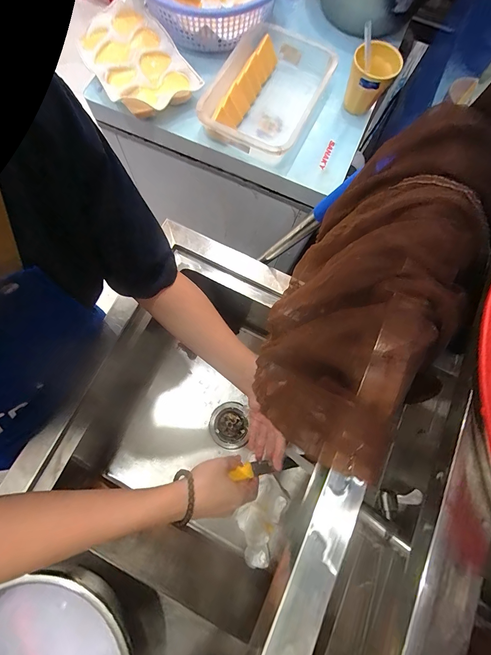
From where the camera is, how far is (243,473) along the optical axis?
16.71 inches

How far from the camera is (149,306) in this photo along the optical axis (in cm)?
40.6

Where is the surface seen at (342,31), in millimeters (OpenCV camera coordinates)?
(205, -635, 621)

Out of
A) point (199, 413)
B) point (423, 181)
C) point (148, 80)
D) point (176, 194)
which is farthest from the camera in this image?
point (199, 413)

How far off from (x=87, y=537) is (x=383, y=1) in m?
0.95

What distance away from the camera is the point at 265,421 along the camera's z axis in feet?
1.61

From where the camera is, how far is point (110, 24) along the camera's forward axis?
54.4 centimetres

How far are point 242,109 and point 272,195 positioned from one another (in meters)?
0.17

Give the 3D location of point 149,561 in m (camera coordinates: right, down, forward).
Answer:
(-0.173, 0.410, 0.563)

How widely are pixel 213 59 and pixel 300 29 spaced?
21.6 cm

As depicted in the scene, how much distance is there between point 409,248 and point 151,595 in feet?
1.99

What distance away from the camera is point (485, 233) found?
0.19 m

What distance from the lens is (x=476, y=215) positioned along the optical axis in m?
0.18

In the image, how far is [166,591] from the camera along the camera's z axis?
50.9cm

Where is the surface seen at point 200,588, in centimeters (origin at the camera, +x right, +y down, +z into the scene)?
(-8.3, 45.9, 57.4)

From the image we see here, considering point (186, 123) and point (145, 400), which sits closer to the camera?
point (186, 123)

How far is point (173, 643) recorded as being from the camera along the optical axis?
492 millimetres

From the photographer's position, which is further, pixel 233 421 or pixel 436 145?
pixel 233 421

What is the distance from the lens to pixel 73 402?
21.49 inches

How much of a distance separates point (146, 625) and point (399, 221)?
2.088 feet

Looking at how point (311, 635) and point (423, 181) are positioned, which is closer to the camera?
point (311, 635)

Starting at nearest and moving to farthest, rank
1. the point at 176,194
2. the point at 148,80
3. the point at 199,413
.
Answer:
the point at 148,80
the point at 176,194
the point at 199,413
